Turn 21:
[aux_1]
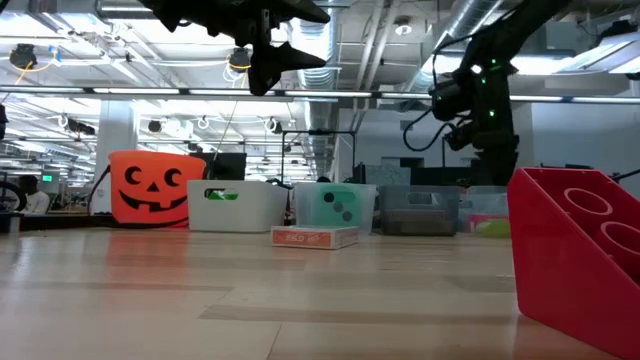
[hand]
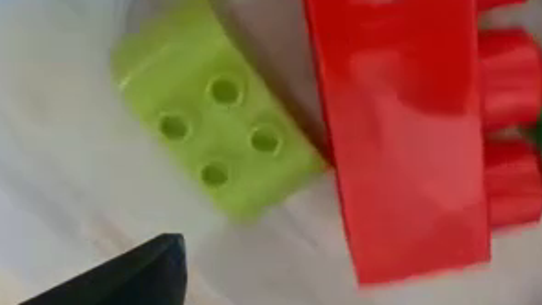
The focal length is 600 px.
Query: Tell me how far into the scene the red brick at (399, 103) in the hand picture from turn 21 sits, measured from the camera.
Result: About 138 millimeters
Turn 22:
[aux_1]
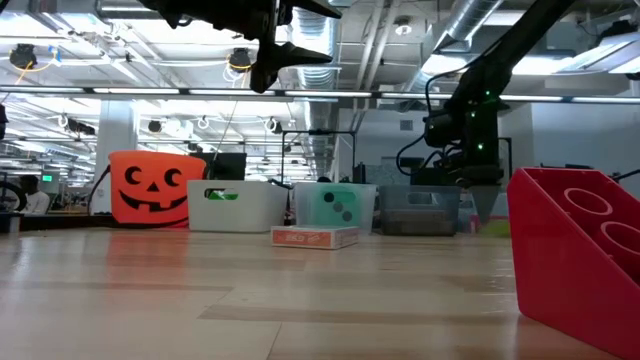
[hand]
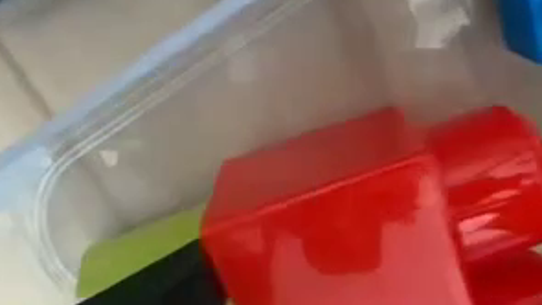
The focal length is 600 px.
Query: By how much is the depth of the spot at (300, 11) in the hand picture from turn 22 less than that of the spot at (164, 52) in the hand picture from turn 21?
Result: 36 millimeters
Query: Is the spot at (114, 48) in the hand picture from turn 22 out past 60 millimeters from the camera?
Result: Yes
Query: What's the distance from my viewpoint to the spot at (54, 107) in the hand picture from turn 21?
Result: About 181 millimeters
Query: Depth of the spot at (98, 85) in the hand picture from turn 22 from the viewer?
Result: About 123 millimeters
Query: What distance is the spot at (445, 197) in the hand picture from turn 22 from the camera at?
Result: About 85 millimeters
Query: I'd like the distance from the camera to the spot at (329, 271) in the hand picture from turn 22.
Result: About 88 millimeters
